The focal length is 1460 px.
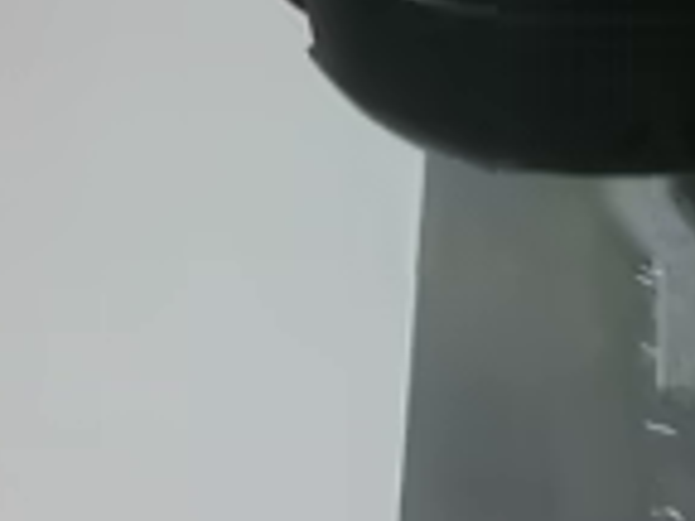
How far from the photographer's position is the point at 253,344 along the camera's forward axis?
359 mm

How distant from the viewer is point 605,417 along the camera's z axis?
277mm

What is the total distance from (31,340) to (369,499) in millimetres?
105

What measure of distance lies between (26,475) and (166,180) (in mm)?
97

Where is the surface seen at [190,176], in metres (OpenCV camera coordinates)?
(-0.041, -0.023, 0.410)

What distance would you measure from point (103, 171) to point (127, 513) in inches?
4.74

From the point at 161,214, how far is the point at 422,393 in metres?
0.131

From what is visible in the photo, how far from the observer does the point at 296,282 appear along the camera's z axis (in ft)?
1.218

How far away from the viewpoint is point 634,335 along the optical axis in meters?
0.290

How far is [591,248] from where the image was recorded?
0.310 meters

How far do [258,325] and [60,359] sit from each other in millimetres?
48

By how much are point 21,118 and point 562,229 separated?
0.632ft

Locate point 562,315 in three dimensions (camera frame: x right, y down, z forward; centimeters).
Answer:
(4.3, 1.1, 29.8)

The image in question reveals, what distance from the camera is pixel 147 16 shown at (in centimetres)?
47.2

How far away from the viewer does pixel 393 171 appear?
392 mm

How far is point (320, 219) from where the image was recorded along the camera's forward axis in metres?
0.386

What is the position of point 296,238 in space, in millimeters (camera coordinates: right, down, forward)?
(-13, -6, 382)

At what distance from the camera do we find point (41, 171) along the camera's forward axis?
1.398ft
